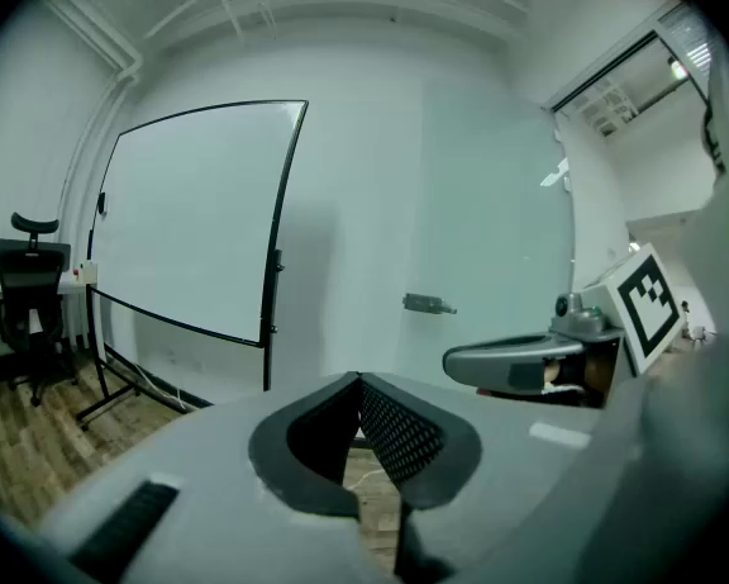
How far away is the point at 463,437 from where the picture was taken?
46 millimetres

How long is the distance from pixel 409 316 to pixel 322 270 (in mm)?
508

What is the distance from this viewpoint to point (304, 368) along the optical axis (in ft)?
3.263

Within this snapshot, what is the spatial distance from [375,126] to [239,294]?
112.2cm

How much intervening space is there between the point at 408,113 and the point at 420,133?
167 mm

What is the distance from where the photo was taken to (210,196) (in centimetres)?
50.6

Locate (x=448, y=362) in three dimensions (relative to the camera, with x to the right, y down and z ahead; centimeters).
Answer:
(6.4, 5.5, 13.6)

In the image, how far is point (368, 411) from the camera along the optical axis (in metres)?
0.097

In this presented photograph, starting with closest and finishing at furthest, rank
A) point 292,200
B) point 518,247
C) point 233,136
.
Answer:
point 233,136, point 518,247, point 292,200

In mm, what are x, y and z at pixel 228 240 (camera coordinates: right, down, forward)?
(-448, -167, 534)

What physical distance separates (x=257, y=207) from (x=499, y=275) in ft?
3.232

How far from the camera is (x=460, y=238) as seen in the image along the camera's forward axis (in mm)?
828

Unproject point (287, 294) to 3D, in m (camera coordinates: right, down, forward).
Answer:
(-0.396, 0.015, 0.947)

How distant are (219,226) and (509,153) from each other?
131.4cm

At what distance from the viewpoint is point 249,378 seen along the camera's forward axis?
0.995m

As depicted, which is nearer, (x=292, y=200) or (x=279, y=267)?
(x=279, y=267)

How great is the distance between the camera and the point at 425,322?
3.039 ft

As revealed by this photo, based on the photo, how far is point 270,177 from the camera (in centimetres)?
52.1

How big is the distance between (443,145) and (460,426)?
124.6 centimetres

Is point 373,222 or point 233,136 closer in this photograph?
point 233,136

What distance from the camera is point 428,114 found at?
886 mm

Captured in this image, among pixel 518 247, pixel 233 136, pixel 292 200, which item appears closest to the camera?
pixel 233 136

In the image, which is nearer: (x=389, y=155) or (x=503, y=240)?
(x=503, y=240)
